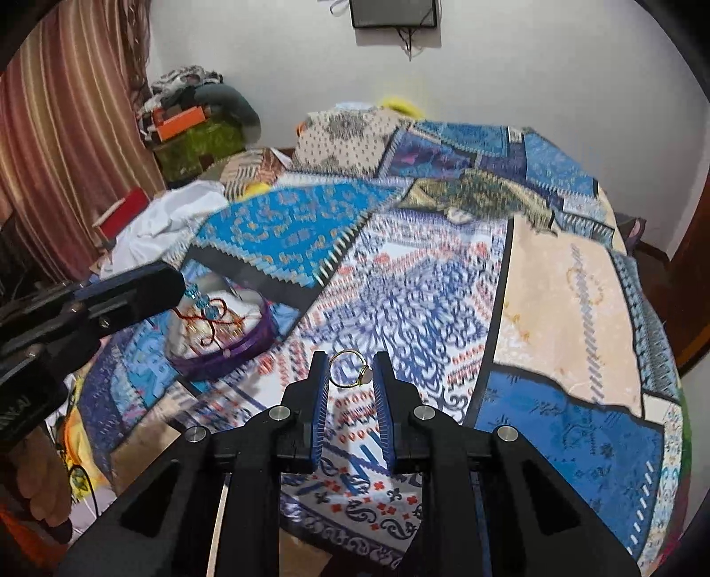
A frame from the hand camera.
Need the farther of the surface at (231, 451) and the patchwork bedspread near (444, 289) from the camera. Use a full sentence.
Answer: Between the surface at (231, 451) and the patchwork bedspread near (444, 289), the more distant from the lens is the patchwork bedspread near (444, 289).
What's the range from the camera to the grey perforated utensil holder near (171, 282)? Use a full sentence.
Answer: This image doesn't seem to have a grey perforated utensil holder in it.
